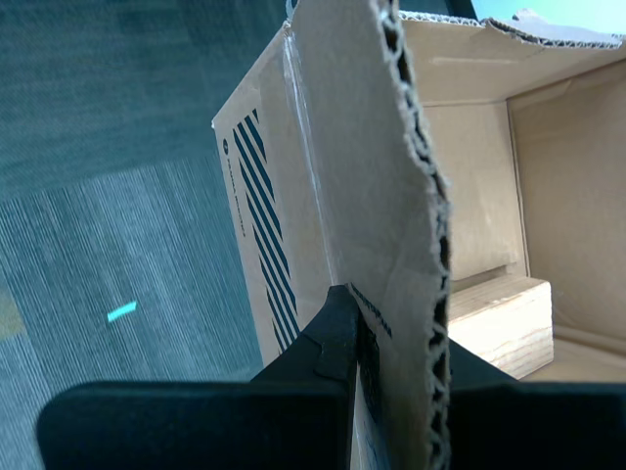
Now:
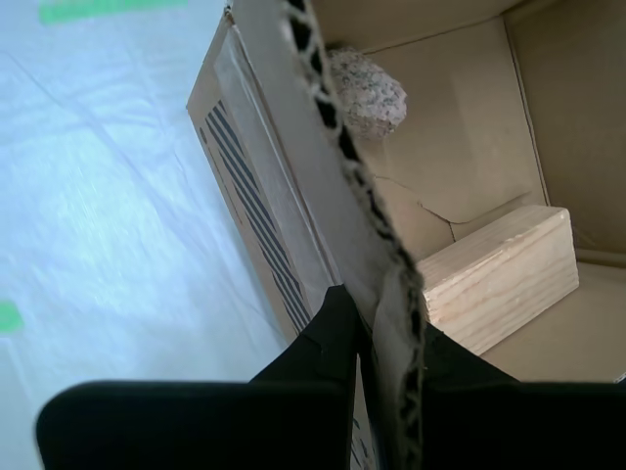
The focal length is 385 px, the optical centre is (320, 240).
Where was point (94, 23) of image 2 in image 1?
out of view
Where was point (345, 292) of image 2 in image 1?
on the gripper
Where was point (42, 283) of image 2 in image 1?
out of view
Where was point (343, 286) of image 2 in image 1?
on the gripper
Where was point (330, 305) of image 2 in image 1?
on the gripper
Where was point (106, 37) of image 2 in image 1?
out of view
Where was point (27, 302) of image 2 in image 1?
out of view
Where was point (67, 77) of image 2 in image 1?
out of view
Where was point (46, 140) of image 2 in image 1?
out of view
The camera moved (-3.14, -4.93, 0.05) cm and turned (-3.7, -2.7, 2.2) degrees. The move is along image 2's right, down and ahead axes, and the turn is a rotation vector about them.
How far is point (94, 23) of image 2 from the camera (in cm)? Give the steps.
Same point in image 1: out of view, so can't triangulate
Estimated depth ≈ 21.6 cm
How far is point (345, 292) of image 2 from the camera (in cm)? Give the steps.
Same point in image 1: it moves with the camera, so can't triangulate
Estimated depth ≈ 9.9 cm
